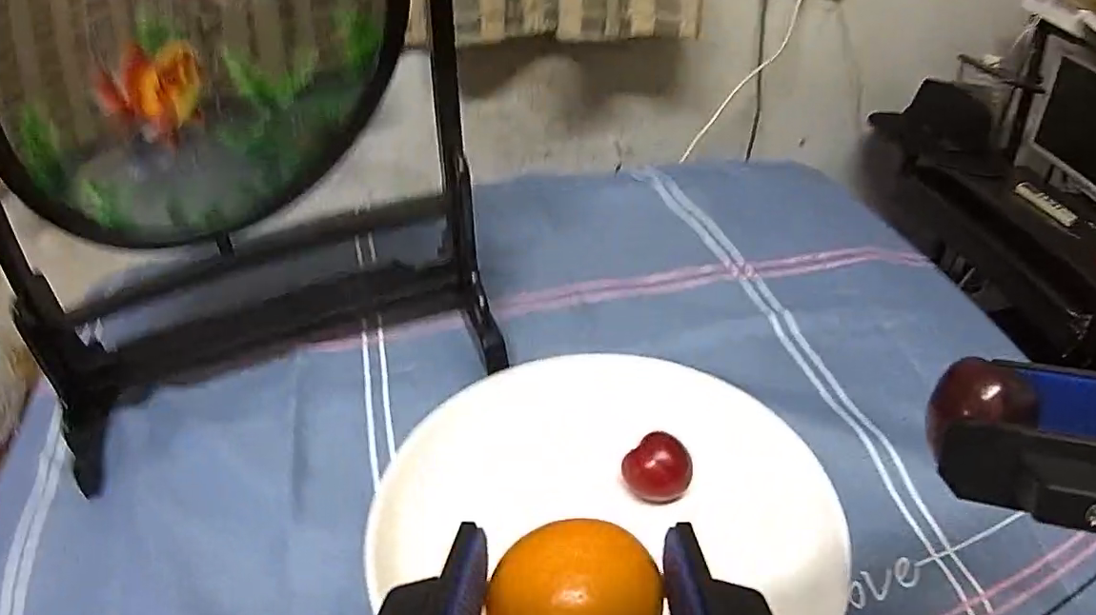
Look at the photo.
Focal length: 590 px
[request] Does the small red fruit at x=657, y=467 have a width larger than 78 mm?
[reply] No.
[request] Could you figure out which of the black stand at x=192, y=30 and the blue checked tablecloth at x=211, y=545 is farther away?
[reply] The blue checked tablecloth.
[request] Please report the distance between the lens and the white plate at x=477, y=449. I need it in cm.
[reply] 34.6 cm.
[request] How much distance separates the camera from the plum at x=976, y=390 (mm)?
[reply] 104 mm.
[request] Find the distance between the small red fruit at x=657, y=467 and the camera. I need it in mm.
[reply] 314 mm.
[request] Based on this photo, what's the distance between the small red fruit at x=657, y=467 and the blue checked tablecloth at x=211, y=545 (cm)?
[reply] 27.5 cm.
